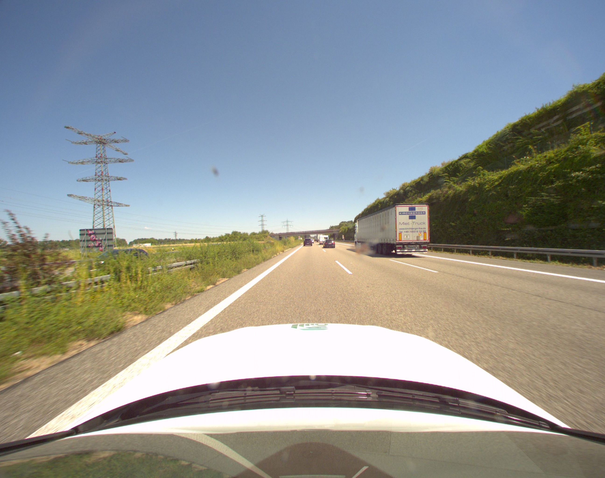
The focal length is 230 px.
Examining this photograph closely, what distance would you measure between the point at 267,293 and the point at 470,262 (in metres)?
12.4

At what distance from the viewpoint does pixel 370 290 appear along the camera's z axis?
644 centimetres

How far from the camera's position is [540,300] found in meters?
5.25

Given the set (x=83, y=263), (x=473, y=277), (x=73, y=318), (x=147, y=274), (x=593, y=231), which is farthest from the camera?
(x=593, y=231)

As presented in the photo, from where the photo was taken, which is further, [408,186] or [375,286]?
[408,186]

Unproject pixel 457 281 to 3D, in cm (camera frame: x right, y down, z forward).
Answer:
(503, 145, 753)

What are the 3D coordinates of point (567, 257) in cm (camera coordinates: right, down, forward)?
(1494, 110, 1300)

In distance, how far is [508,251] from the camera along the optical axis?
17.3 metres

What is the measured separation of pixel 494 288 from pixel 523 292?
25.0 inches

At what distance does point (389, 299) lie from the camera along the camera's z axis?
5.48 meters

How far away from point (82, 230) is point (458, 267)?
38213 millimetres

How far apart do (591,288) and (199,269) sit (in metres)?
12.8

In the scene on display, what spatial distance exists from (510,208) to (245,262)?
68.6 ft

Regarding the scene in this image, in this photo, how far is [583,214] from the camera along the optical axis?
43.8 ft

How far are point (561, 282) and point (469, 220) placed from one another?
1812 cm

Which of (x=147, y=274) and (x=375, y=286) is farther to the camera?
(x=375, y=286)

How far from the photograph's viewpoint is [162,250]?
7.44 metres

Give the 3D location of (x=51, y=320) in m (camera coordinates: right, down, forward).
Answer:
(-4.00, 1.28, 3.54)

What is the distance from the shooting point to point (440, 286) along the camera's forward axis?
6899 mm

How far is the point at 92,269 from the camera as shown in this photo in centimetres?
467

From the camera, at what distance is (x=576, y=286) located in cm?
647

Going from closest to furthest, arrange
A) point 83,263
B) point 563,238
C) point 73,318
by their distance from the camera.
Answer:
point 73,318, point 83,263, point 563,238

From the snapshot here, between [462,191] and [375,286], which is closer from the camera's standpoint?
[375,286]
